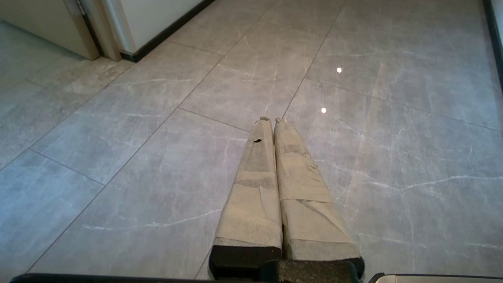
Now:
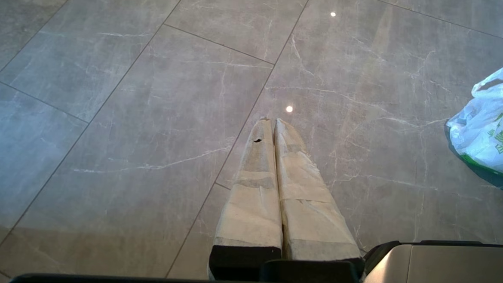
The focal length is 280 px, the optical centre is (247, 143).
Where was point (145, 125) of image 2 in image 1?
[155, 187]
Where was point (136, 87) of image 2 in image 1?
[150, 156]
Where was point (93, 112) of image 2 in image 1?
[110, 176]
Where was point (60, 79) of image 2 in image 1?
[85, 149]
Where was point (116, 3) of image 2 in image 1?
[140, 92]
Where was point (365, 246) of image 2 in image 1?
out of view
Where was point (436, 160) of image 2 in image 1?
[420, 219]
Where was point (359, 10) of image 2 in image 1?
[338, 99]
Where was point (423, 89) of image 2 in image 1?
[399, 159]
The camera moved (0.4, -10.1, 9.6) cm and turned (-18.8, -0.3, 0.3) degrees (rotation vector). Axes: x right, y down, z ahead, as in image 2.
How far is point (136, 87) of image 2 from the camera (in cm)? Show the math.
Match in image 1: (150, 156)
Lens distortion: small
Without the rotation = (150, 156) rotated by (18.8, 0.3, -0.3) degrees = (148, 63)
Disparity in y = 63 - 87 = -24 px
Pixels from centre = 63 - 143 = -80 px
Depth = (focal length * move down - pixels from centre * move ahead) / disparity = (280 * (-10.1) - (-80) * 9.6) / (-24) = (-2828 - (-768)) / (-24) = -2060 / (-24) = 85.8 cm
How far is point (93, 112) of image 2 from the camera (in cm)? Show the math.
Match in image 1: (110, 176)
Lens distortion: small
Without the rotation = (110, 176) rotated by (18.8, 0.3, -0.3) degrees = (110, 84)
Disparity in y = 84 - 112 = -28 px
Pixels from centre = 84 - 143 = -59 px
Depth = (focal length * move down - pixels from centre * move ahead) / disparity = (280 * (-10.1) - (-59) * 9.6) / (-28) = (-2828 - (-566.4)) / (-28) = -2261.6 / (-28) = 80.8 cm
